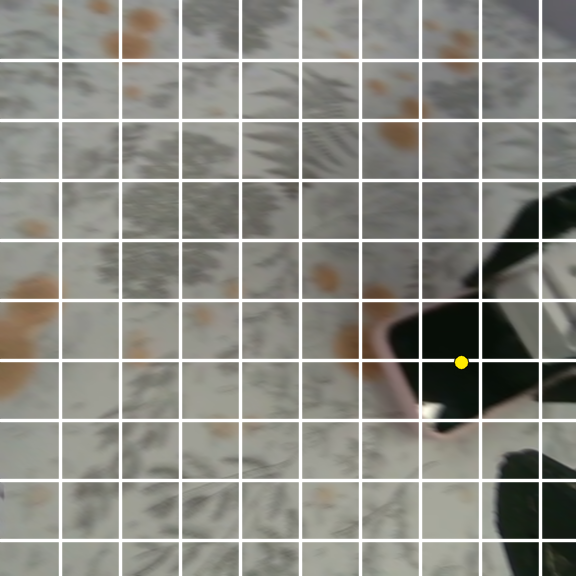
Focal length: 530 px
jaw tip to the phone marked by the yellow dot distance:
0.27 m
